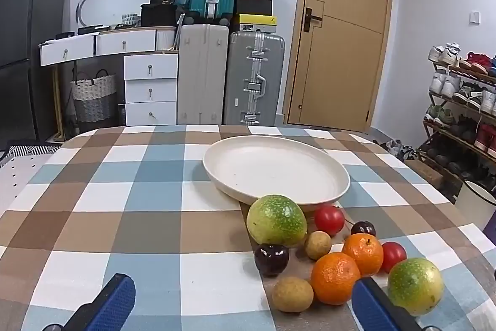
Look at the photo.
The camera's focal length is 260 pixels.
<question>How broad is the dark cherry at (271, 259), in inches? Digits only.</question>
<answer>1.1</answer>
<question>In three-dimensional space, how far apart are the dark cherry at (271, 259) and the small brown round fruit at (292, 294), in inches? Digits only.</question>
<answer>1.5</answer>
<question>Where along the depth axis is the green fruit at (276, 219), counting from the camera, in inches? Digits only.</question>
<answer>8.4</answer>
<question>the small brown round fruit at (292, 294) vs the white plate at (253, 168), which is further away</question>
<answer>white plate</answer>
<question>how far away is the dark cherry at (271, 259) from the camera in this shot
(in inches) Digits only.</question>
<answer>7.8</answer>
